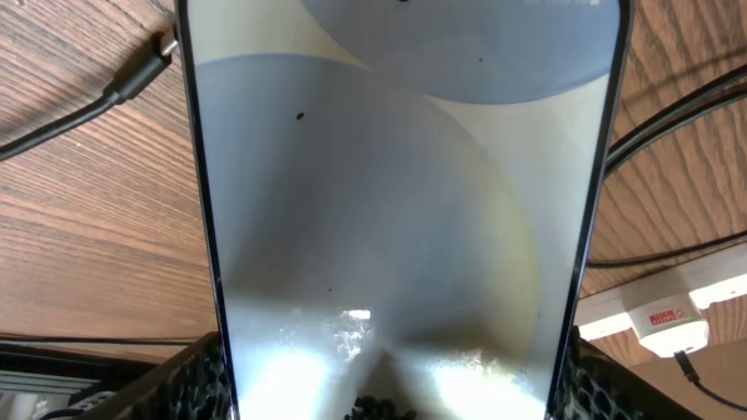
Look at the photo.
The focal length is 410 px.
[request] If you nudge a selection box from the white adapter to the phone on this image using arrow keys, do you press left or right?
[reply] left
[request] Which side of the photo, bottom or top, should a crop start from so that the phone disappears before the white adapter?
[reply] top
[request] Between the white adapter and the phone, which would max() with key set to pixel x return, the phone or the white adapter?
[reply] the white adapter
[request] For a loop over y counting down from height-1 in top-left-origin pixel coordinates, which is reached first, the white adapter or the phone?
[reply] the white adapter
